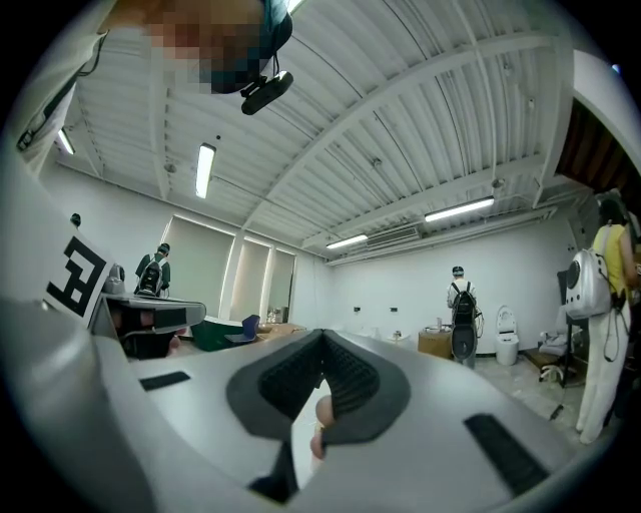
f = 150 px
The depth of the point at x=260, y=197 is 2.32 m.
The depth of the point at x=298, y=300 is 4.43 m.
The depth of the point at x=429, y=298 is 3.04 m.
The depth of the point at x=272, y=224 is 3.64 m.
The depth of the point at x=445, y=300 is 2.76 m.
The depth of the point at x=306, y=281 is 4.77 m.
